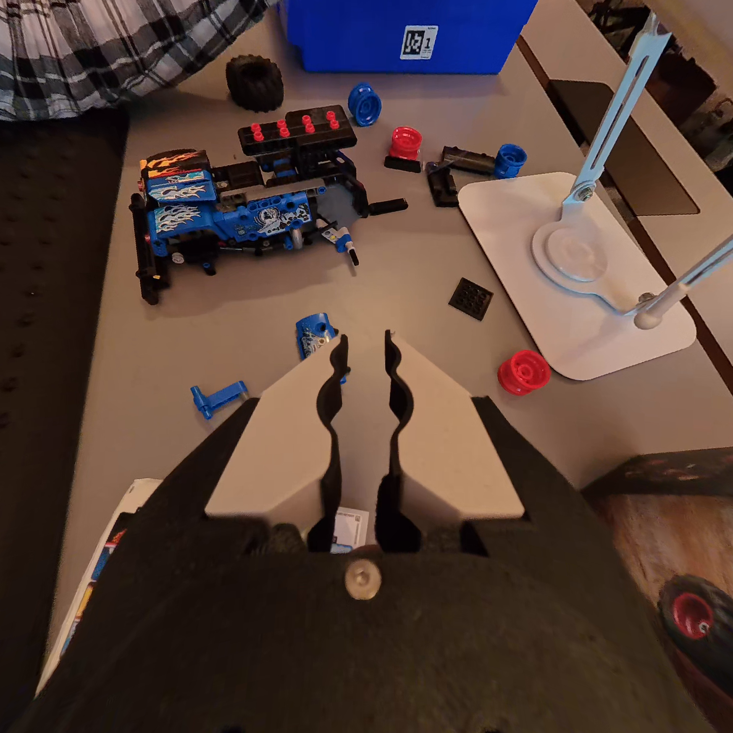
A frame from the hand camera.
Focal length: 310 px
1. What's the as-the-crow-flies distance from pixel (x=588, y=692) to the half-built truck at (x=238, y=202)? No need to be exact.
26 centimetres
2. What's the camera depth reading for the half-built truck at (x=238, y=202)? No need to be exact.
21 centimetres
3. If I'm looking through this camera, how far away is pixel (x=597, y=268)? No need to be exact.
29 centimetres
4. Estimate the true distance between pixel (x=324, y=7) and pixel (x=296, y=41). No need to be exact.
4 centimetres
5. From the viewpoint of this shot, is pixel (x=274, y=96) under 60 centimetres away?
yes
